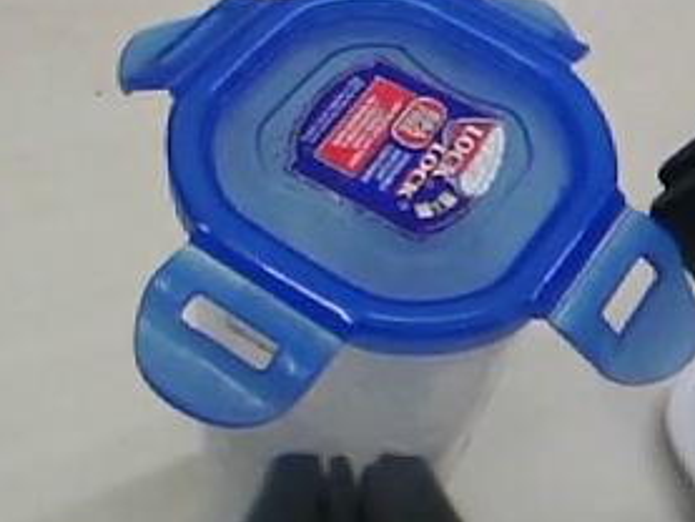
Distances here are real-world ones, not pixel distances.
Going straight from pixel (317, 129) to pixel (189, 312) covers 4.6 cm.
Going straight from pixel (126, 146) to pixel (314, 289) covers 25.5 cm.
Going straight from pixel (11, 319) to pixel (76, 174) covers 6.4 cm.
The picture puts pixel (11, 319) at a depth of 40.5 cm.
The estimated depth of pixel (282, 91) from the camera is 23.9 cm.
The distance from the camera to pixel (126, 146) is 45.3 cm.
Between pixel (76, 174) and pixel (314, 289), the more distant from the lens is pixel (76, 174).
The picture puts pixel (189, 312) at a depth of 21.2 cm.
